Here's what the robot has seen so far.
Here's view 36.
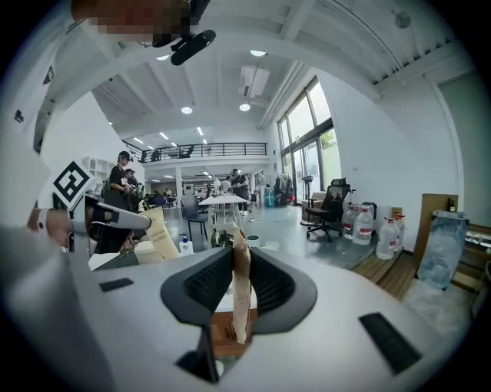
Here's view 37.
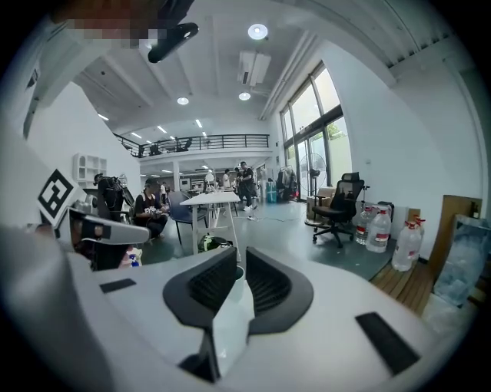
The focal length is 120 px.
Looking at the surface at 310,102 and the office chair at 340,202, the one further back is the surface at 310,102.
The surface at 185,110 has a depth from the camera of four hundred sixty centimetres.
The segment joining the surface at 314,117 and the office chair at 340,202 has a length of two hundred ninety centimetres.
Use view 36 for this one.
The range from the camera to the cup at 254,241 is sixty-four centimetres.
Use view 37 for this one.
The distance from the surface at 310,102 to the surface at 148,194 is four hundred eighty-five centimetres.
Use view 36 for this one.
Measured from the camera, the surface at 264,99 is four hundred forty centimetres away.
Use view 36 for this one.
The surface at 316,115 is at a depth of two hundred eighty-one centimetres.
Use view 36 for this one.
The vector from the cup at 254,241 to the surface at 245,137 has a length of six hundred forty-six centimetres.
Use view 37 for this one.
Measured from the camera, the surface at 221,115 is five hundred eleven centimetres away.
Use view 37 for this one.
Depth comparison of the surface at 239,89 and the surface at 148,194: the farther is the surface at 239,89.
